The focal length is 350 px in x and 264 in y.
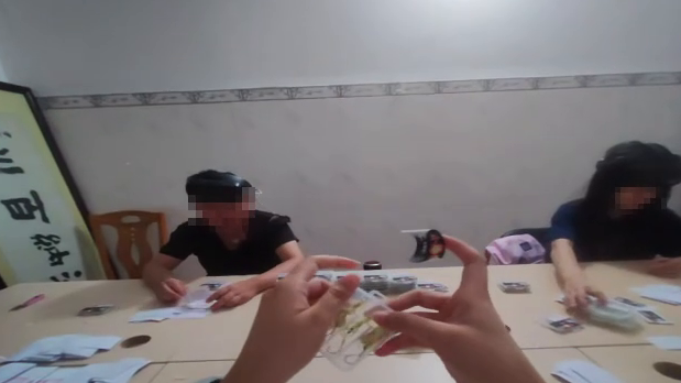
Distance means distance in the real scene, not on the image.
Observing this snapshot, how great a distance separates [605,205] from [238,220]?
3.873 ft

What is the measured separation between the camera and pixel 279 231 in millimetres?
1246

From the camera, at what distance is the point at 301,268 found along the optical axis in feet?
0.85

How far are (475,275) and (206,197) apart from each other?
0.97m

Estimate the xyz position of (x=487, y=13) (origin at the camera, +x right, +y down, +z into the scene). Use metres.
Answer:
(0.684, -1.040, 1.889)

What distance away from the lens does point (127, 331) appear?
69.7 centimetres

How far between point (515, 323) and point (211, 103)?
2.03 meters

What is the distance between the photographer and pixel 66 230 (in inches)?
86.97

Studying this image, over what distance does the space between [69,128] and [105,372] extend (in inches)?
86.41

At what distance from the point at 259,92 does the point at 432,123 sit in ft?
3.15

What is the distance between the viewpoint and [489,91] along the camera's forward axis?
2.06 m

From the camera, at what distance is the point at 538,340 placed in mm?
551

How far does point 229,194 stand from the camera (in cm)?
108.2

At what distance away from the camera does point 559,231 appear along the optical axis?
3.762ft

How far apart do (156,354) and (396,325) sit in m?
0.60

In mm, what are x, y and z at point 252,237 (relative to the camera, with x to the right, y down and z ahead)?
(-299, 213, 1187)

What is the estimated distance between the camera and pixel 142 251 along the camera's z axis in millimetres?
2149

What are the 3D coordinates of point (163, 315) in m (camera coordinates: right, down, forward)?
(-0.421, 0.386, 0.771)
